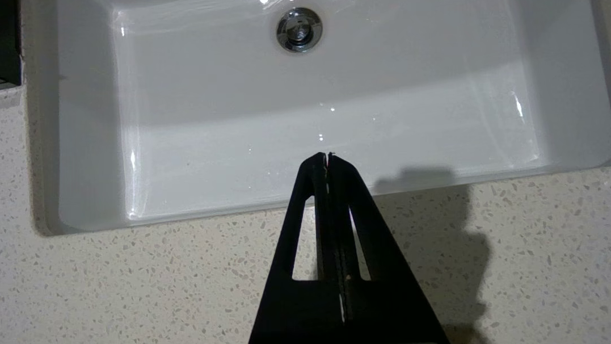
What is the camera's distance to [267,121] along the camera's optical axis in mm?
369

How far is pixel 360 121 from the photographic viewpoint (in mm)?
347

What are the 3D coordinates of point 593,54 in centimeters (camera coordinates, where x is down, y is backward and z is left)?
(-9.2, -29.0, -22.8)

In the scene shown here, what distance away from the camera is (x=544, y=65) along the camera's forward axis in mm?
339

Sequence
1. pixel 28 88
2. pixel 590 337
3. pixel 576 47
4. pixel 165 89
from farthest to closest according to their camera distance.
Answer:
pixel 165 89, pixel 28 88, pixel 576 47, pixel 590 337

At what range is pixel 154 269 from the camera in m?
0.303

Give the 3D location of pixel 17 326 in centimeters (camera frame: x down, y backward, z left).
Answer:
(14.4, -32.7, 26.7)

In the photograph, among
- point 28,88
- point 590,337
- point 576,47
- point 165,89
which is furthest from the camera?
point 165,89

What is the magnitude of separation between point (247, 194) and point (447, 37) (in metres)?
0.243

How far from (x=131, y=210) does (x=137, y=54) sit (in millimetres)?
178

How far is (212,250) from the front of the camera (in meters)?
0.297

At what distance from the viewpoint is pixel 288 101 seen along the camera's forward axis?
37.1 cm

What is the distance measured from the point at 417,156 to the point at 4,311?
1.350 feet

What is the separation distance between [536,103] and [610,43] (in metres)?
0.073

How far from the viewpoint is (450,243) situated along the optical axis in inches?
10.55

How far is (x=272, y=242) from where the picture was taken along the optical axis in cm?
28.9

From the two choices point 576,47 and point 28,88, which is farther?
point 28,88

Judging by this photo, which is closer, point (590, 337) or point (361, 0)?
point (590, 337)

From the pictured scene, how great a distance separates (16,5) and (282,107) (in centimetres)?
27.5

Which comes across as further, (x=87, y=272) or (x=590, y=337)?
(x=87, y=272)

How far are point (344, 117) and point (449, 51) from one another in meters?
0.118

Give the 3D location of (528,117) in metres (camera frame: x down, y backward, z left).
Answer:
(-0.050, -0.335, -0.204)

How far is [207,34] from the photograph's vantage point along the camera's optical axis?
40.1cm
